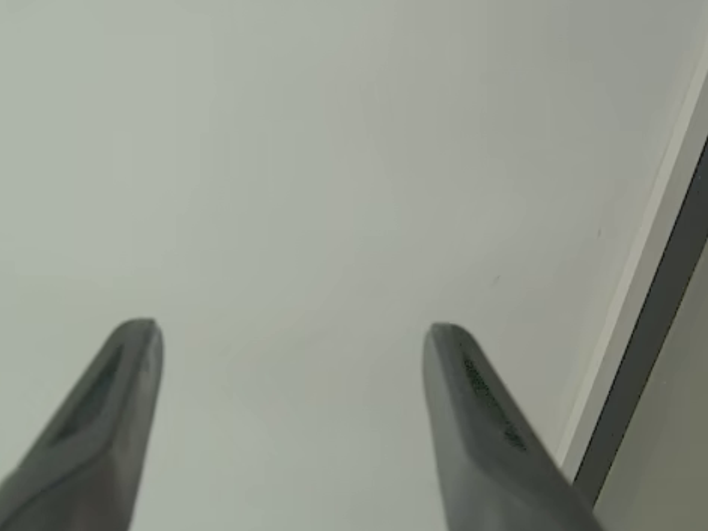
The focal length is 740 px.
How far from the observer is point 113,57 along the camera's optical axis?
1.796 feet

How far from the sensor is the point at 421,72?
0.596 metres

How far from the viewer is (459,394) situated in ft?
0.315

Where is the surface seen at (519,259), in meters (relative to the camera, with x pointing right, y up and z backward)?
(0.152, 0.006, -0.703)

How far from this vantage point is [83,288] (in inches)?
25.02

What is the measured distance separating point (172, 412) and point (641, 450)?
19.92 inches

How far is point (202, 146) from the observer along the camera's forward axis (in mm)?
593

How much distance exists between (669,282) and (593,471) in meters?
0.257

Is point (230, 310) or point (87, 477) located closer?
point (87, 477)

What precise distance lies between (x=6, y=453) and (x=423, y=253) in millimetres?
454

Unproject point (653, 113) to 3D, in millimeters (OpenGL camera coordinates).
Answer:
(254, 130, -653)

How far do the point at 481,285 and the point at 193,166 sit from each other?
29.2 centimetres

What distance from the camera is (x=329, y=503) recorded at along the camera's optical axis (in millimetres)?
821

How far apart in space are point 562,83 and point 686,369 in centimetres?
32.5

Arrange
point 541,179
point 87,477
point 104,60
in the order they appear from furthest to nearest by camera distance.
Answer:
point 541,179
point 104,60
point 87,477

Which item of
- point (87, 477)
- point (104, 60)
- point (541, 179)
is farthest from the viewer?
point (541, 179)

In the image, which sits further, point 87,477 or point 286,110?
point 286,110

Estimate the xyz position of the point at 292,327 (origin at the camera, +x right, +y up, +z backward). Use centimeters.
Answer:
(-6.0, -5.8, -69.3)

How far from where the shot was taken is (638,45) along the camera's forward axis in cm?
62.0

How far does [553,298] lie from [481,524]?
672 millimetres

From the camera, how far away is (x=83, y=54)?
542 mm

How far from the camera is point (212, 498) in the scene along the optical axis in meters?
0.786
